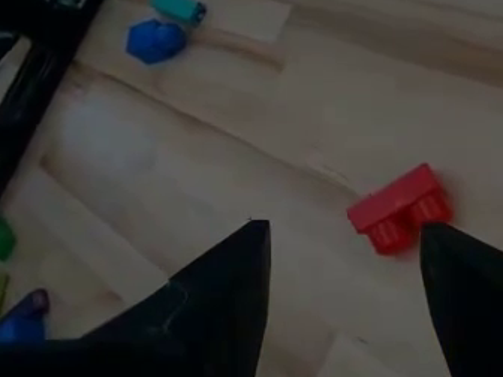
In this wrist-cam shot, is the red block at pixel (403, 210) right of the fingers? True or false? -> True
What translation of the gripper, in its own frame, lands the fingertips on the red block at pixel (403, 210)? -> Right: 2.1 inches / down: 3.5 inches / forward: 7.5 inches
